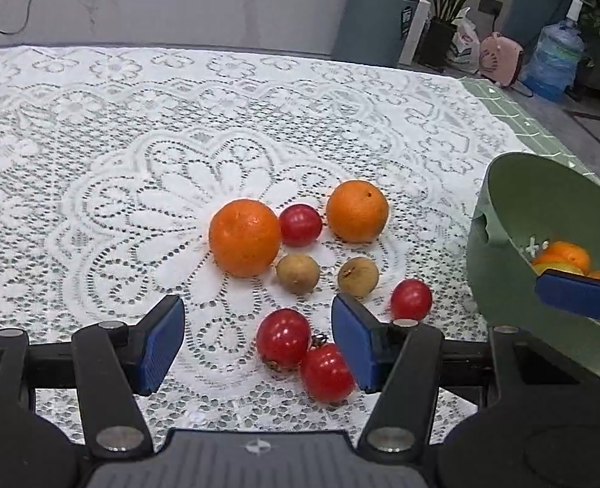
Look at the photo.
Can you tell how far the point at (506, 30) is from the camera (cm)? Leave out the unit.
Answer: 221
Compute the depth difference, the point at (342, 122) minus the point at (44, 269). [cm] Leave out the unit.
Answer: 23
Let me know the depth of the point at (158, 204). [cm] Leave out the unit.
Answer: 32
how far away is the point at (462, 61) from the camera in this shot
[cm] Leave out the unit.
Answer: 200
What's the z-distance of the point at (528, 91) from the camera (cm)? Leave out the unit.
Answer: 215
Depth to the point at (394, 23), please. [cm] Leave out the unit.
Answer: 145
